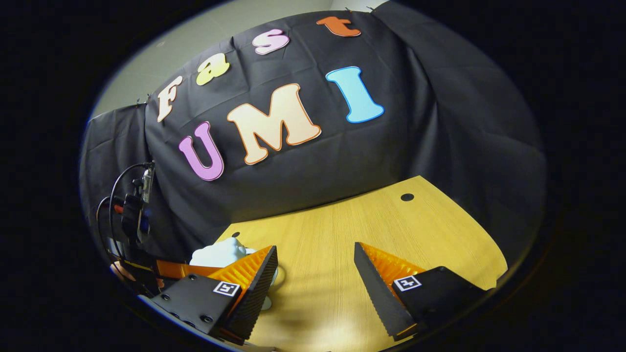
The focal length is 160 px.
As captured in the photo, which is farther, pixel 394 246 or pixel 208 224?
pixel 208 224

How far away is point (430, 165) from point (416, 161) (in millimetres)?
87

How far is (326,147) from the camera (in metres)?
0.64

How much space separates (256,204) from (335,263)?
53.3cm

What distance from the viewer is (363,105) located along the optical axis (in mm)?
563

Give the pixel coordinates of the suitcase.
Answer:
(220,253)

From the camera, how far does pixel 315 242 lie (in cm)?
53.0

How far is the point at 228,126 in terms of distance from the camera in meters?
0.63

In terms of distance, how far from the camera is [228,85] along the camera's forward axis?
1.828 ft

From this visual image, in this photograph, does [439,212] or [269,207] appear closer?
[439,212]

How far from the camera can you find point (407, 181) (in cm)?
66.8

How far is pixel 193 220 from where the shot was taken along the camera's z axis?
779mm

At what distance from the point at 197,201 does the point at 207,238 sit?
1.095ft

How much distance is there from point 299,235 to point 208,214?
2.081 feet

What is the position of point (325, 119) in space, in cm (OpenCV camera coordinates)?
(5.1, -29.5, 60.3)

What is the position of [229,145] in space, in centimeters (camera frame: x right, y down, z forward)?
(-40.2, -19.5, 65.5)

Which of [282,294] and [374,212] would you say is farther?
[374,212]

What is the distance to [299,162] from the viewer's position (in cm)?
67.2
